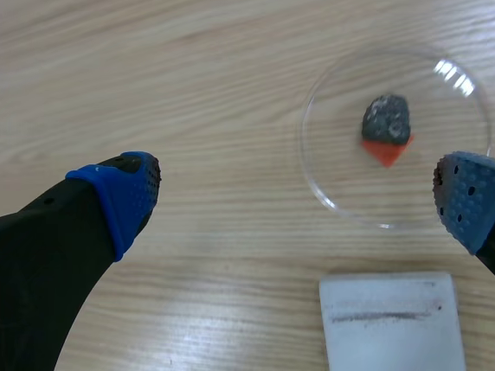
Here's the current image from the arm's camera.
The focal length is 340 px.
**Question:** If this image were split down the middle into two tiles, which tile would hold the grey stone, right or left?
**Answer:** right

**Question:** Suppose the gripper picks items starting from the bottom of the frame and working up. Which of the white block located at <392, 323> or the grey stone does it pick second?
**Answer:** the grey stone

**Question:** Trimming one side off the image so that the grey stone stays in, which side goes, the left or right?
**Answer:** left

